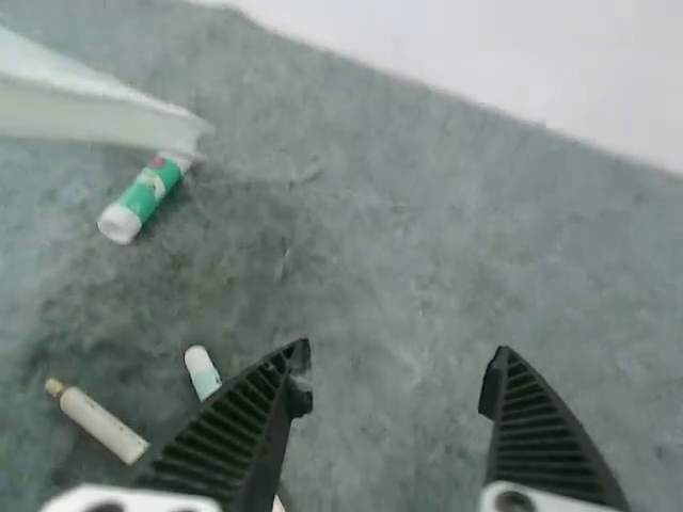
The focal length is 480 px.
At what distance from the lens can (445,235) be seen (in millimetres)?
313

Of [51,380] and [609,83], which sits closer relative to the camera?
[51,380]

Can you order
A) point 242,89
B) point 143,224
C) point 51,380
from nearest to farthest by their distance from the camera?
point 51,380, point 143,224, point 242,89

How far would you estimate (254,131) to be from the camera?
0.349 meters

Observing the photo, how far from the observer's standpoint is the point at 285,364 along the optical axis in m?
0.115

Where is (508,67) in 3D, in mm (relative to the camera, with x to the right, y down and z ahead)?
(123, -149, 379)

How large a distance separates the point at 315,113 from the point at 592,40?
0.205m

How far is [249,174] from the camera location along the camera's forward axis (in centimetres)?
32.3

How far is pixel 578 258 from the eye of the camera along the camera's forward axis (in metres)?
0.315

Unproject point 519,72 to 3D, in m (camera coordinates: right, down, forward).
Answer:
(0.131, -0.145, 0.378)

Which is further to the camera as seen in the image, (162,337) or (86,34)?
(86,34)

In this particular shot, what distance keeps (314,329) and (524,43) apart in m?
0.269

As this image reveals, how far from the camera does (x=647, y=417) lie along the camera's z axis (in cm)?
25.3

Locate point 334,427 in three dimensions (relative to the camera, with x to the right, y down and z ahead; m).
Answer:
(-0.008, 0.081, 0.228)

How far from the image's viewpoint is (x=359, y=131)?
0.364 m

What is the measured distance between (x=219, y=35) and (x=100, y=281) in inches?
10.12

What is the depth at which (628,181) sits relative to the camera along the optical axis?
370 millimetres

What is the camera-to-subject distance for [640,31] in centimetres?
32.5

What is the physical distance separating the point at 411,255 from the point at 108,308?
17.3cm

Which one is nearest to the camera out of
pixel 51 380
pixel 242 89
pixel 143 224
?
pixel 51 380

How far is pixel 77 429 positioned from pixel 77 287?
7.8 cm

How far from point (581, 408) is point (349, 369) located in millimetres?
122
